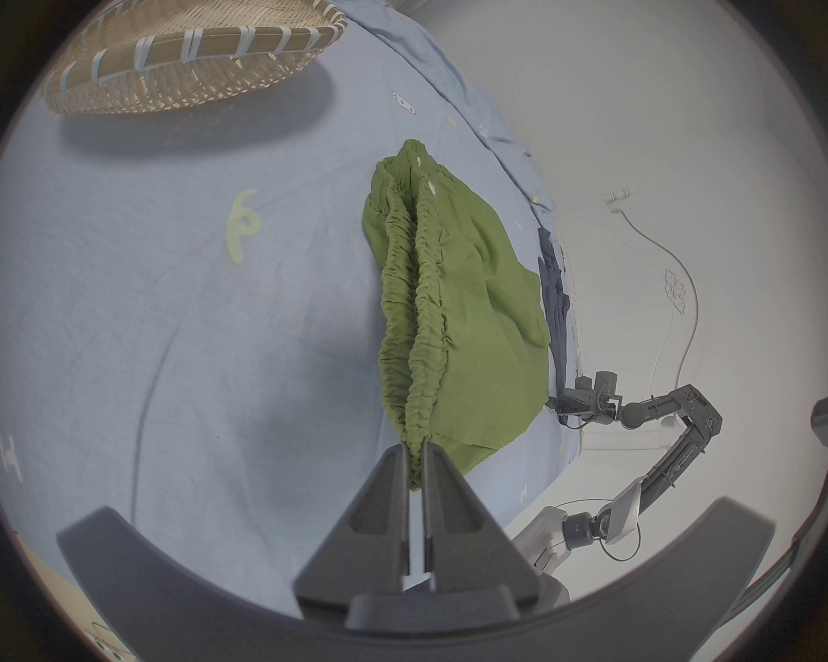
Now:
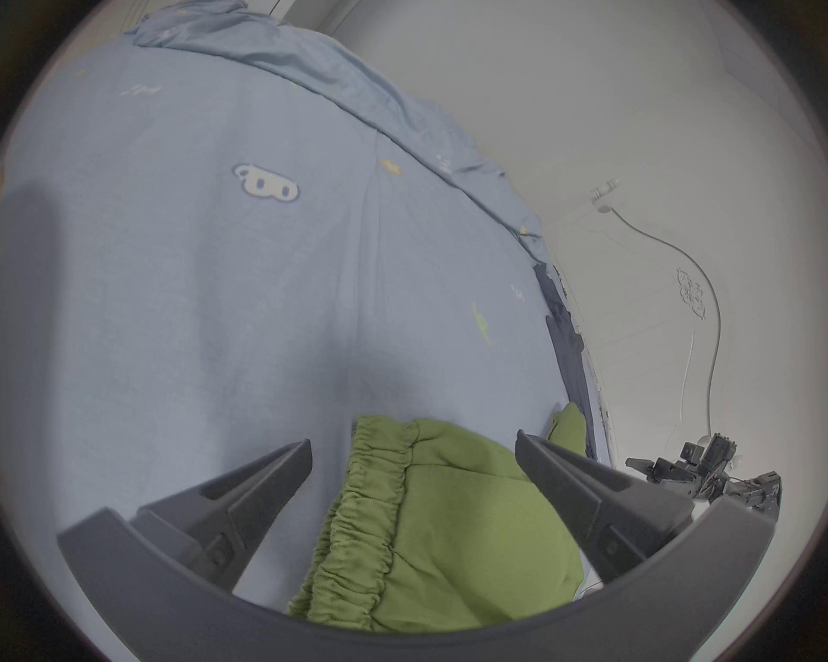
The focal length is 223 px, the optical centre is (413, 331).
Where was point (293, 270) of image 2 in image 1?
[416, 134]
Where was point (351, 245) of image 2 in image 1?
[434, 139]
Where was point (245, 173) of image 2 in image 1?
[395, 95]
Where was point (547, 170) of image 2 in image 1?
[575, 170]
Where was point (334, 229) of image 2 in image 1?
[428, 131]
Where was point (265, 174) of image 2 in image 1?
[402, 99]
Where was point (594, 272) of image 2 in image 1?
[594, 259]
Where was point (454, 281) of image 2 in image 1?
[477, 182]
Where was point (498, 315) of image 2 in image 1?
[500, 215]
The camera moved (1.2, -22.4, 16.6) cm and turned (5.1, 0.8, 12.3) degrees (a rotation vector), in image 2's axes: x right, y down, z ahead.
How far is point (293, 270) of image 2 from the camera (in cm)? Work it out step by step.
In image 1: (416, 134)
Lens distortion: too large to triangulate
Depth by eye ≈ 12.1 cm
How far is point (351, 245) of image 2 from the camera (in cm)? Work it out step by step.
In image 1: (434, 139)
Lens distortion: too large to triangulate
Depth by eye ≈ 16.0 cm
